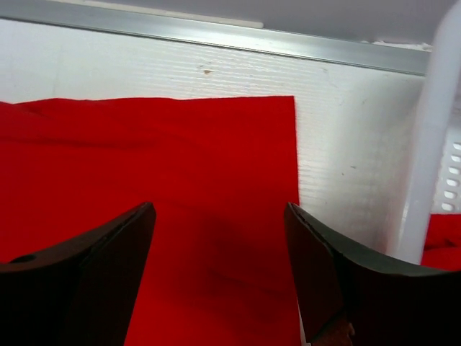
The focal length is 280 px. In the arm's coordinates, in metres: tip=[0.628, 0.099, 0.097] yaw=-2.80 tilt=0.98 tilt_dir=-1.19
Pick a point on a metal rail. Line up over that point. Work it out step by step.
Metal rail: pixel (216, 32)
Spot straight below the gripper: (229, 207)
Offset right in the image ≈ -0.012 m
Offset up in the image ≈ 0.149 m
Image right, in the arm's axes = (cos(yaw), sin(yaw)) = (cos(-2.80), sin(-2.80)) = (-0.942, -0.335)
Image up, in the arm's axes = (-sin(yaw), cos(yaw)) = (0.335, -0.942)
Move = offset right × image right + offset up × image up = -0.012 × (-0.942, -0.335) + 0.149 × (0.335, -0.942) = (0.061, -0.136) m
New position = tip + move = (0.628, 0.099) + (0.061, -0.136) = (0.689, -0.037) m
Distance to move = √(0.061² + (-0.136)²) = 0.149 m
Lined up to begin with (within 0.02 m)? 0.149 ≥ 0.02, so no
